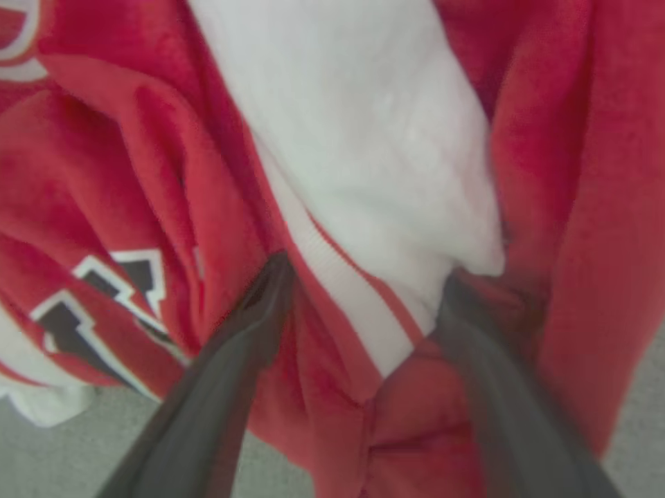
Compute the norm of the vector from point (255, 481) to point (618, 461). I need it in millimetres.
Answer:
125 millimetres
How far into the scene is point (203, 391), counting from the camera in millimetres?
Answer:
67 millimetres
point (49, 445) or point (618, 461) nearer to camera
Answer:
point (618, 461)
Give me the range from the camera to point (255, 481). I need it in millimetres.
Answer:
125 millimetres
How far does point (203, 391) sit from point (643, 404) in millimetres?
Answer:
129 millimetres
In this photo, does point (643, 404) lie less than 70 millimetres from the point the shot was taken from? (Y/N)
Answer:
N
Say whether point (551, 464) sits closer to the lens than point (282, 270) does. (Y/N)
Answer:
Y
